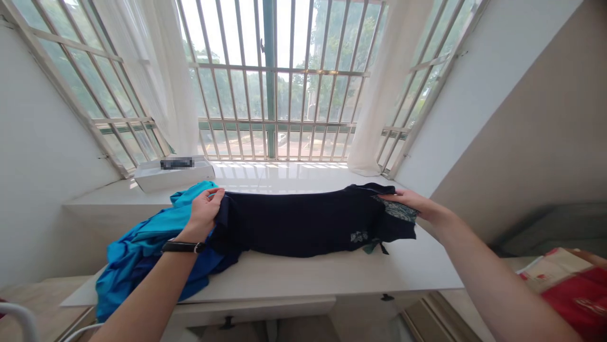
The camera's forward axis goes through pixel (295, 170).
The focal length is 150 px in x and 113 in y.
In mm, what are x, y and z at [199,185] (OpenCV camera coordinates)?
(-350, 72, 536)

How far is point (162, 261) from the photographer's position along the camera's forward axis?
0.257 metres

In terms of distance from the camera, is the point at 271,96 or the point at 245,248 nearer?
the point at 245,248

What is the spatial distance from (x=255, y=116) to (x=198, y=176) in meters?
0.722

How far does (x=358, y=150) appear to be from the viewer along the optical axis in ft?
3.589

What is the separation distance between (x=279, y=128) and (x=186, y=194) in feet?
2.967

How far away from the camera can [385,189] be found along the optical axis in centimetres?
37.6

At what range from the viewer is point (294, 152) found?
51.10 inches

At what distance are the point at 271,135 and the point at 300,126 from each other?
0.265m

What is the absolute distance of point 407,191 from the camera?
0.376m

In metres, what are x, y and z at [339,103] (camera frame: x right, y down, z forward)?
(0.324, -0.645, 1.074)

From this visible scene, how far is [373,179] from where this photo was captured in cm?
109.1

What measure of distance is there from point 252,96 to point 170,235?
1.146 metres

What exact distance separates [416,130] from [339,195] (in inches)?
32.71

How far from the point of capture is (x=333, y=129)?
120.3 cm

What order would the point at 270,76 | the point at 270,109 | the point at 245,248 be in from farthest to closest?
the point at 270,109 → the point at 270,76 → the point at 245,248

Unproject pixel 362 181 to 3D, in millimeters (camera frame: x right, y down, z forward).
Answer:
(519, 115, 1145)

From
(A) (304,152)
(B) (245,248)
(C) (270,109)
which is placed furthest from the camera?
(A) (304,152)

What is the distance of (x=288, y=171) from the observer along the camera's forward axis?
139.3cm

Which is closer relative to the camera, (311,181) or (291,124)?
(291,124)

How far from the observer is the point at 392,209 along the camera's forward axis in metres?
0.358

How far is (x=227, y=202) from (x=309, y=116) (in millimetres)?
1031
